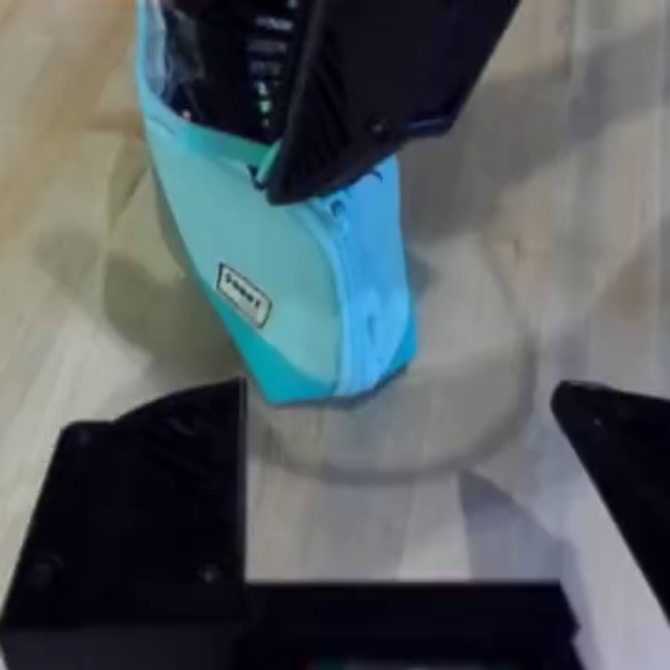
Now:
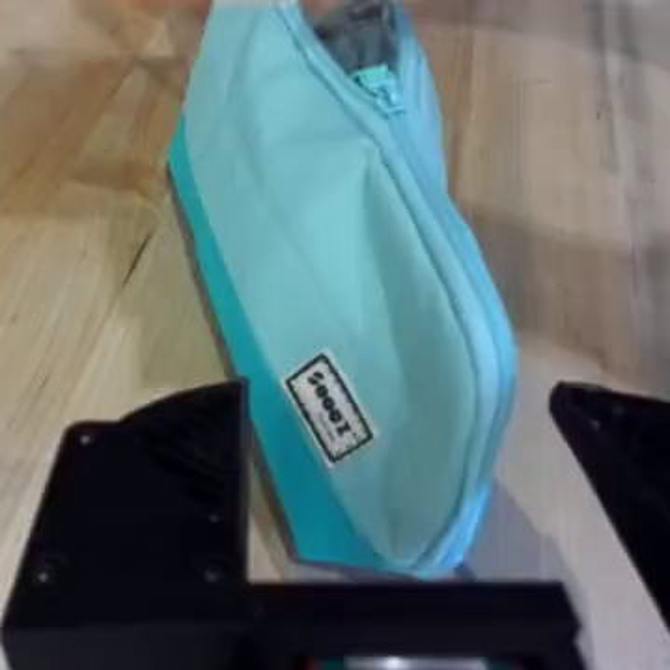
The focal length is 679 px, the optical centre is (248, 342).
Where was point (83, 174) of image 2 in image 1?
[97, 125]
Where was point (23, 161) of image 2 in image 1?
[52, 119]
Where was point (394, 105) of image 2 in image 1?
moved
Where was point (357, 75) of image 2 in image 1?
moved
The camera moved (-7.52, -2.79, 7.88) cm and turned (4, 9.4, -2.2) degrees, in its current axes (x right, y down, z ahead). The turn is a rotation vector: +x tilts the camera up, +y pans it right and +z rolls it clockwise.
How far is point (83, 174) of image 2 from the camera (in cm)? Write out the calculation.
In image 1: (97, 125)
Lens distortion: small
With the camera's turn undone = (97, 125) rotated by (-4, -9.4, 2.2) degrees = (-13, 159)
Disparity in x = -13 - 83 = -96 px
Pixels from centre = -13 - 248 = -261 px
Depth = (focal length × move right - pixels from centre × move ahead) / disparity = (679 × (-7.52) - (-261) × 7.88) / (-96) = (-5106.08 - (-2056.68)) / (-96) = -3049.4 / (-96) = 31.8 cm
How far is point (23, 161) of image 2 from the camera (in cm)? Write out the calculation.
In image 1: (52, 119)
Lens distortion: small
With the camera's turn undone = (52, 119) rotated by (-4, -9.4, 2.2) degrees = (-62, 149)
Disparity in x = -62 - 23 = -85 px
Pixels from centre = -62 - 248 = -310 px
Depth = (focal length × move right - pixels from centre × move ahead) / disparity = (679 × (-7.52) - (-310) × 7.88) / (-85) = (-5106.08 - (-2442.8)) / (-85) = -2663.28 / (-85) = 31.3 cm
